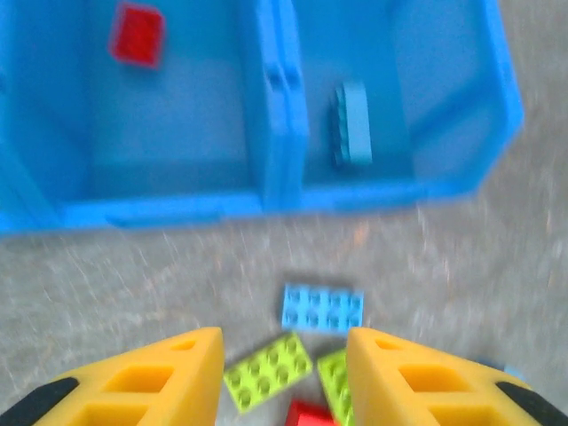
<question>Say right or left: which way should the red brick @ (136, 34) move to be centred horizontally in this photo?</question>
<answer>Right</answer>
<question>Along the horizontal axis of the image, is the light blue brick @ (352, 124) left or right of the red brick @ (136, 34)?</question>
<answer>Right</answer>
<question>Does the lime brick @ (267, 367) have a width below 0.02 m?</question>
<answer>Nope</answer>
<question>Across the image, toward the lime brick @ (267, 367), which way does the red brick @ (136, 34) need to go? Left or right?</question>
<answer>Right</answer>
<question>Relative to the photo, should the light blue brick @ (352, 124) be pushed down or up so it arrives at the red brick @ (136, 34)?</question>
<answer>Up</answer>
